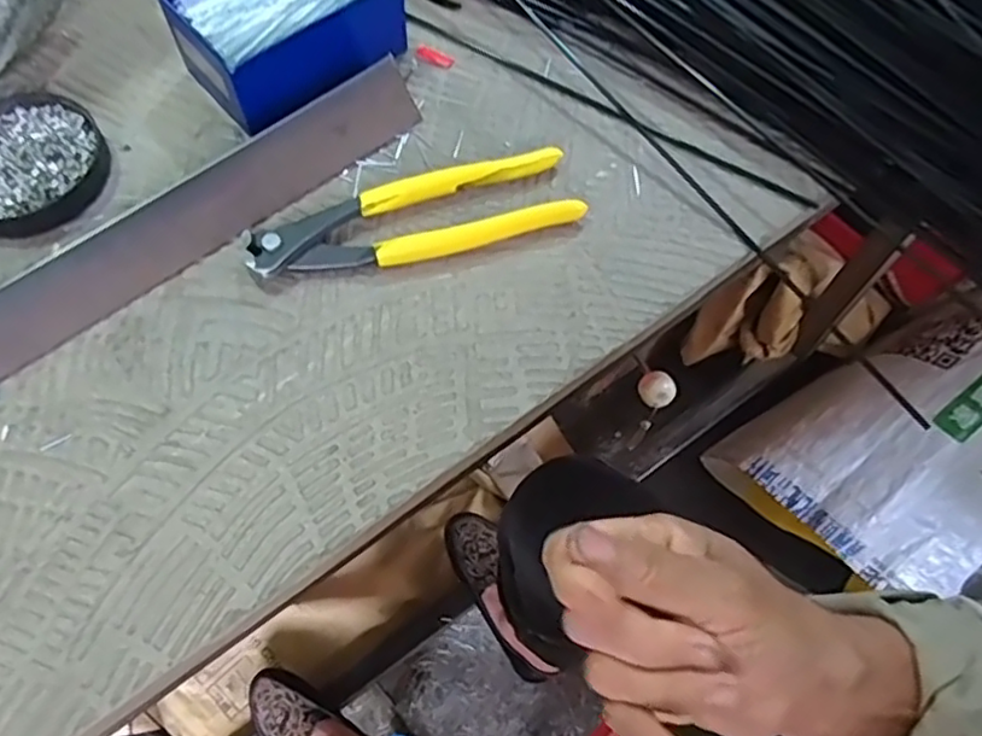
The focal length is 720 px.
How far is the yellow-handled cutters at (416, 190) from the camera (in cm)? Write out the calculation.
Edges: (246, 246), (554, 168)
True span ~ 15.9 cm
Apparent span = sqrt((554 - 246)**2 + (246 - 168)**2) = 318 px
Distance from the camera = focal length * true span / apparent span = 720 * 15.9 / 318 = 36.0 cm
